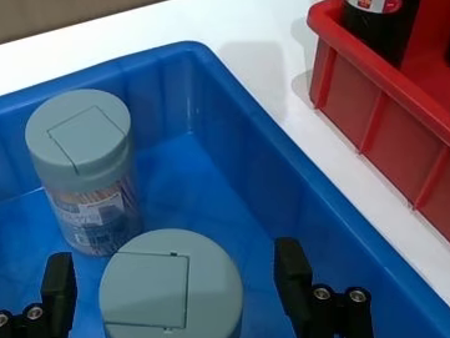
The width of the lid at <79, 131> is 5 cm.
The distance between the lens and the lid at <79, 131> is 22 cm.
